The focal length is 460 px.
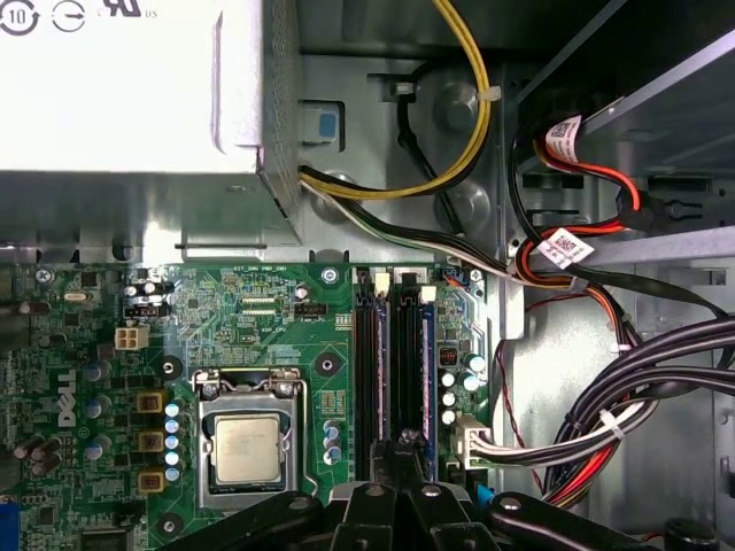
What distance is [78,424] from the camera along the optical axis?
21.2cm

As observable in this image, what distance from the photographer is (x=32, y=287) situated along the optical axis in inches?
8.30

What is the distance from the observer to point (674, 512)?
10.15 inches

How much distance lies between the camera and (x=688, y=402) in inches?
10.25

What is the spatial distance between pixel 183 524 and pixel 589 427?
19.0cm

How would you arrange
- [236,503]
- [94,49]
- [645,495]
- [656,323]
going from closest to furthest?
[94,49] → [656,323] → [236,503] → [645,495]

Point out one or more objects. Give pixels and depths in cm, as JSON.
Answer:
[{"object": "motherboard", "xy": [288, 333], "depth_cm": 22.1}, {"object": "processor socket", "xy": [247, 441], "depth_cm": 21.3}]

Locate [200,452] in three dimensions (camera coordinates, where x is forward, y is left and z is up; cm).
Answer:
(21.0, 7.7, -8.0)

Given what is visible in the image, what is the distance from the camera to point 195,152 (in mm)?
80

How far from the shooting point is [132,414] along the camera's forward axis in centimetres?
21.4

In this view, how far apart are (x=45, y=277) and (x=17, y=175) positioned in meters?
0.16

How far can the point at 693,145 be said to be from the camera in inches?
7.47

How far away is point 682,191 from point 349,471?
0.759 feet

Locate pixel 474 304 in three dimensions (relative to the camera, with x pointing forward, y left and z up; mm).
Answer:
(229, -55, -12)

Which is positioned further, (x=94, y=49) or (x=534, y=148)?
(x=534, y=148)

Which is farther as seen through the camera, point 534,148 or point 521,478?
point 521,478

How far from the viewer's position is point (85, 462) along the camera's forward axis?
0.694 feet

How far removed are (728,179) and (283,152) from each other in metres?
0.26
